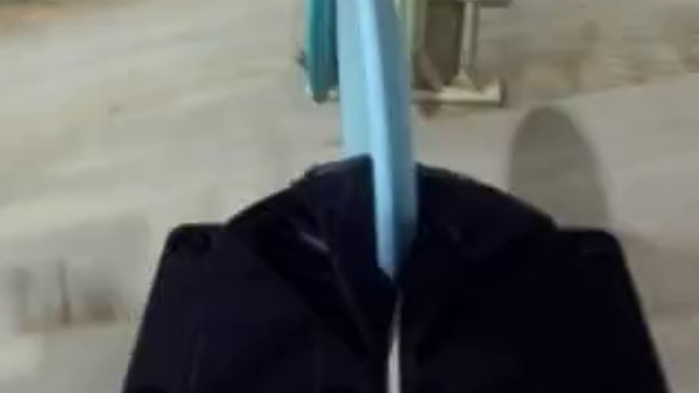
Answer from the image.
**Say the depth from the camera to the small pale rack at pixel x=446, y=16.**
515 mm

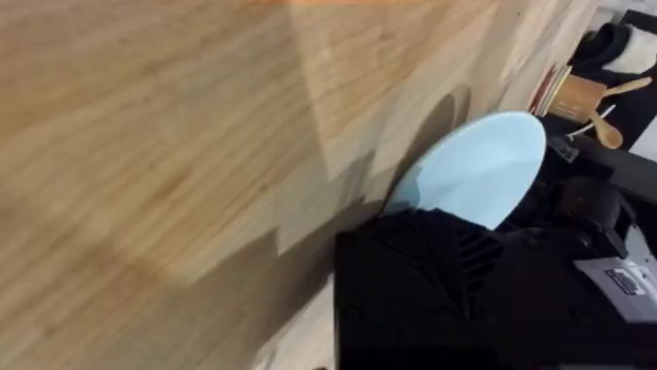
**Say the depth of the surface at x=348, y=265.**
146 mm

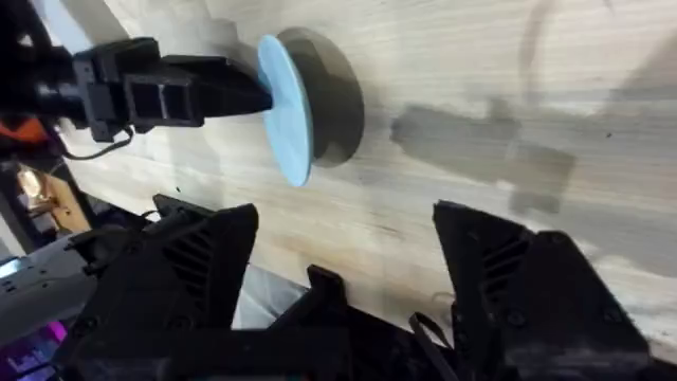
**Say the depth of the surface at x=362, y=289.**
383 mm

